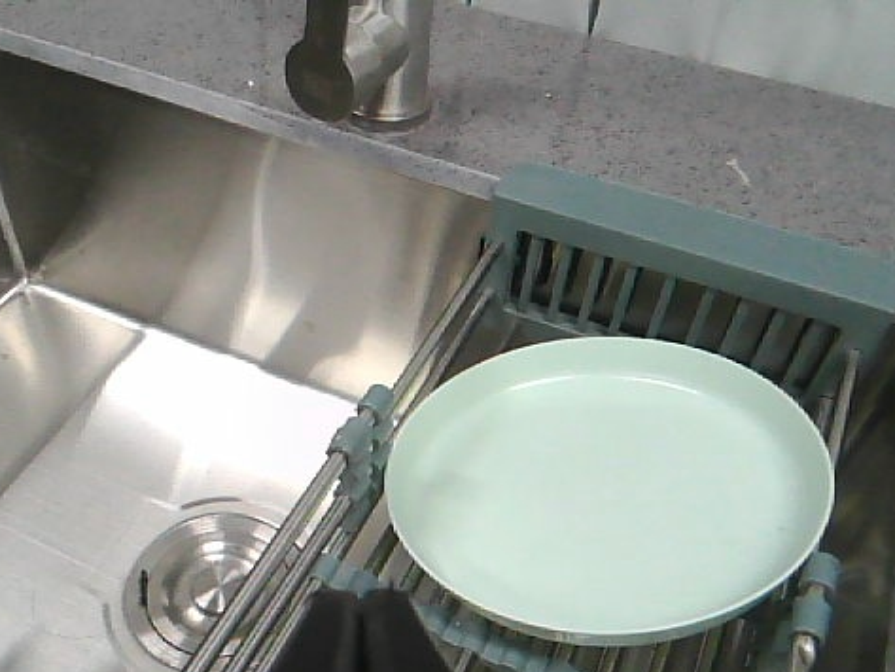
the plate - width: 7.0 inches
